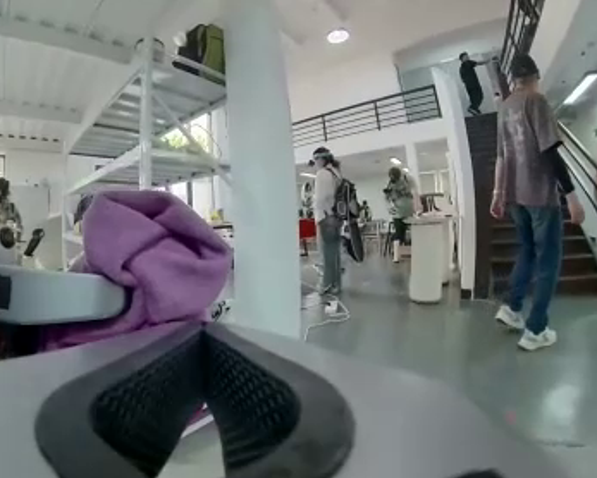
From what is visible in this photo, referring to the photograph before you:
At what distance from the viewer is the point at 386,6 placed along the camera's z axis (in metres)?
5.220

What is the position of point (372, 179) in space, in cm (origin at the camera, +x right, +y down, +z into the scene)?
(220.8, -167.5, 776.7)

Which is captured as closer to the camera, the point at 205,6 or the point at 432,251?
the point at 205,6

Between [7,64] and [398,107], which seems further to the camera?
[398,107]

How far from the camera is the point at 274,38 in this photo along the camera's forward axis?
1.129 m

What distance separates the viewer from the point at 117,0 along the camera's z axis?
1.148 m

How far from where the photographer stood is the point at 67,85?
6.442 feet

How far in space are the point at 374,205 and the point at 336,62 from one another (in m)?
4.106

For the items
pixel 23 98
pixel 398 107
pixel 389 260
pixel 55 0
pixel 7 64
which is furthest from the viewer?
pixel 398 107

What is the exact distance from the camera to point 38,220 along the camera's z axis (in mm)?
3225

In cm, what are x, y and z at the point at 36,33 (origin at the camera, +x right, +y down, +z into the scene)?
(-202.2, -169.4, 99.0)

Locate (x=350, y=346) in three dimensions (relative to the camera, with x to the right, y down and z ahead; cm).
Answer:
(35.8, 70.3, 176.0)

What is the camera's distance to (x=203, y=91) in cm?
124.0

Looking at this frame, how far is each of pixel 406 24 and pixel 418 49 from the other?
0.649 meters

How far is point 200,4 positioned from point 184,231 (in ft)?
6.984

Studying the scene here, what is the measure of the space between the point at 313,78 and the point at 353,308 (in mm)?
6617

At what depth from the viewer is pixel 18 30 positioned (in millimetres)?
846

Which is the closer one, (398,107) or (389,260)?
(389,260)

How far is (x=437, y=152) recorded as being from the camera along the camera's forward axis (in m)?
6.328

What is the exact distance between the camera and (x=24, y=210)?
117.96 inches

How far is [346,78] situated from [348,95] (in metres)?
0.479

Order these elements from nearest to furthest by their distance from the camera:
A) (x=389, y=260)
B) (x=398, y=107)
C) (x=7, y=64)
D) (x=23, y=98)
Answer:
(x=7, y=64)
(x=23, y=98)
(x=389, y=260)
(x=398, y=107)

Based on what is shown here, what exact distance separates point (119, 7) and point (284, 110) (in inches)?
68.15
